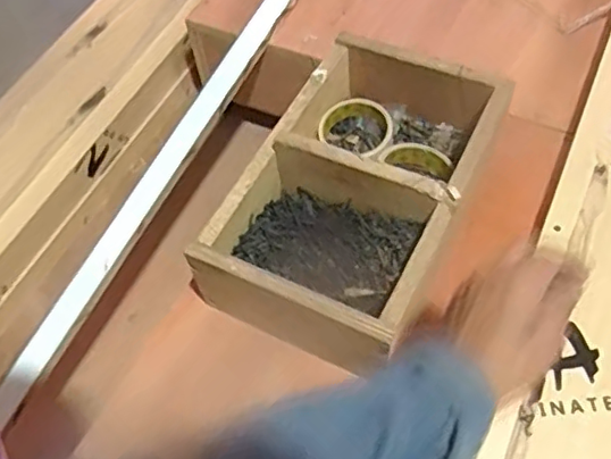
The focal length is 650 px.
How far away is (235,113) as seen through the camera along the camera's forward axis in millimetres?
1112

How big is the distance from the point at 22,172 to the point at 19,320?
221 millimetres

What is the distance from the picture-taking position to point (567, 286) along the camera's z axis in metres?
0.453

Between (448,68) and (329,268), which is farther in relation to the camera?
(448,68)

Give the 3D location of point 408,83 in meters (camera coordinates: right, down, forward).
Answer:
(0.122, -0.173, 0.772)

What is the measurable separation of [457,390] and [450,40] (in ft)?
2.201

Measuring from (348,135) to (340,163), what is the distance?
15.4 cm

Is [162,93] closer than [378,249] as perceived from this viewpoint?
No

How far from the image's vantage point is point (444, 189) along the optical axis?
634mm

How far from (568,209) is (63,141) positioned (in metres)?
0.730

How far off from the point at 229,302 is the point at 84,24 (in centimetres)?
68.1

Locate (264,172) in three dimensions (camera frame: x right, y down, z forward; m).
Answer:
(-0.044, -0.061, 0.693)

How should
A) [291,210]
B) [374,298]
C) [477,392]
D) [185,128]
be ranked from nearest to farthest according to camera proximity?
[477,392] → [374,298] → [291,210] → [185,128]

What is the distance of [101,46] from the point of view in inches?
43.51

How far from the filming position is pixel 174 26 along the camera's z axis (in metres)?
1.107

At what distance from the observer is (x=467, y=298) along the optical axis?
425 mm

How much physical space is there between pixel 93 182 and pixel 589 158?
717 mm

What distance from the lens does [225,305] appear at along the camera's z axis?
2.364 ft

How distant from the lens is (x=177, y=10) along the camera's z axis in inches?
44.37

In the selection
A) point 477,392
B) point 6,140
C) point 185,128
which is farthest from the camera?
point 6,140

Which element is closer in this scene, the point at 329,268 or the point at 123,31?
the point at 329,268

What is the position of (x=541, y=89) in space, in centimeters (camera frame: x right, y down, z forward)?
(31.1, -18.5, 85.8)

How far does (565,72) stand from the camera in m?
0.866
